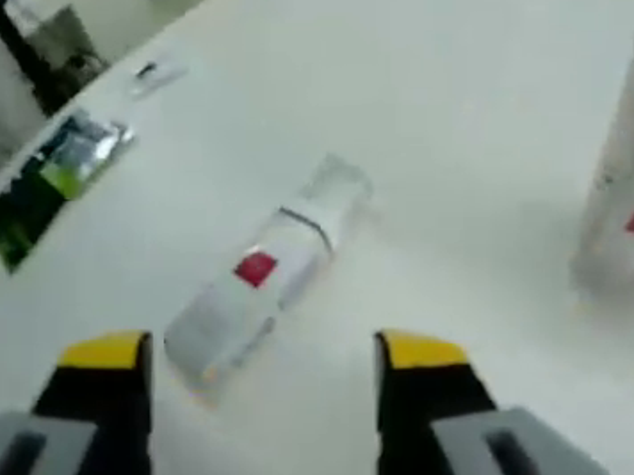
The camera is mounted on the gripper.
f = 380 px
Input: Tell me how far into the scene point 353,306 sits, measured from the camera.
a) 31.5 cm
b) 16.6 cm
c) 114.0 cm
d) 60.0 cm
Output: b
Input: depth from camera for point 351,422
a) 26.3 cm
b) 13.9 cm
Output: b
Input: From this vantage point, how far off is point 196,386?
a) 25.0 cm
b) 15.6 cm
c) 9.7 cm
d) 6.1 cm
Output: b
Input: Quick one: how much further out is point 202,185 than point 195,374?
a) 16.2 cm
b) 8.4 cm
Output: b
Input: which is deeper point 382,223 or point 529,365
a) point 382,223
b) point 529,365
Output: a
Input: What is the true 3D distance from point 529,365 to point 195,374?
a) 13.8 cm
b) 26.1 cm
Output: a
